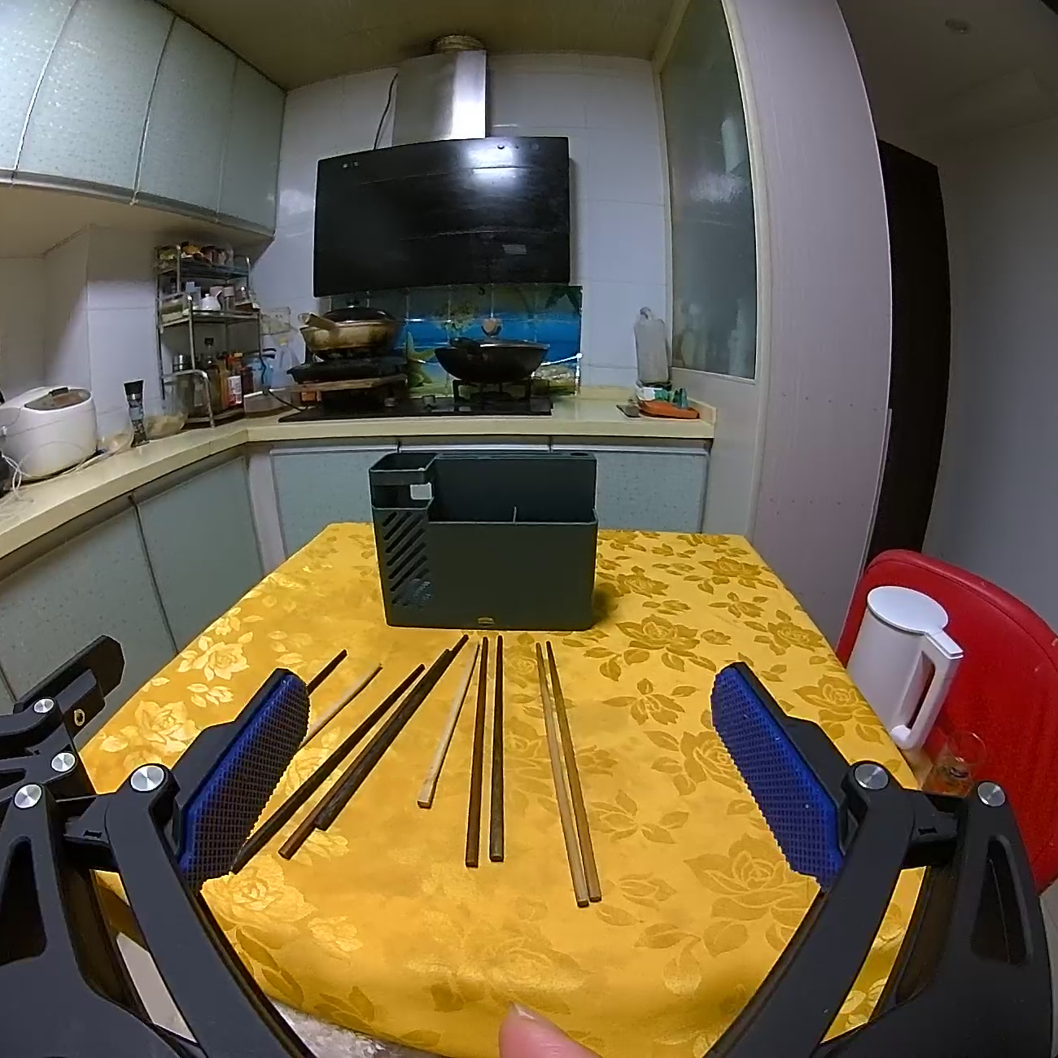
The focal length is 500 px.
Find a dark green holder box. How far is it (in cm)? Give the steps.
Pixel: (484, 541)
Edges: (376, 540), (596, 542)
Span in the image = √((596 - 376)² + (542 - 540)²) = 220 px
Actual span ≈ 20.4 cm
Distance = focal length × actual span / span in the image = 500 × 20.4 / 220 = 46.4 cm
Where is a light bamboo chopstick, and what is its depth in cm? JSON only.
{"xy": [453, 718], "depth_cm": 36.3}
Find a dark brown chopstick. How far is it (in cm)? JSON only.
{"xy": [475, 762], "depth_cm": 31.9}
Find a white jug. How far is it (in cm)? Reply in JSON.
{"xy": [905, 659], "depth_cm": 48.5}
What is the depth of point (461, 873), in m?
0.23
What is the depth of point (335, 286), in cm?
142.7
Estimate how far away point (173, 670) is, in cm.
39.6
